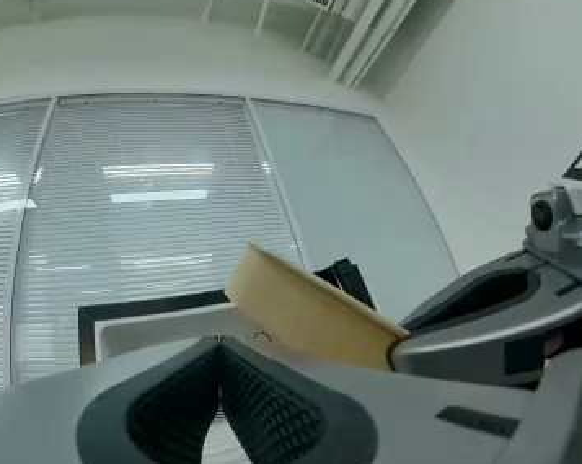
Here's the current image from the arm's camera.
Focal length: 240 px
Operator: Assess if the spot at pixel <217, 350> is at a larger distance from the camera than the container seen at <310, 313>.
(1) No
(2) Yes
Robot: 1
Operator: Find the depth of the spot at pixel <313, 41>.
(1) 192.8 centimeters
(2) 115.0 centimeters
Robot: 1
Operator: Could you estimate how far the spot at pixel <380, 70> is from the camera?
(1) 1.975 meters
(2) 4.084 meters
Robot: 1
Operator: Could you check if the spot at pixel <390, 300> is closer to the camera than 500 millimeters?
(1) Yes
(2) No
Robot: 2
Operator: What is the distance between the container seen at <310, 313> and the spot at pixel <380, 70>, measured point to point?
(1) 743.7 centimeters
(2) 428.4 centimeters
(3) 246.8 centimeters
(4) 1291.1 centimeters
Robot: 3
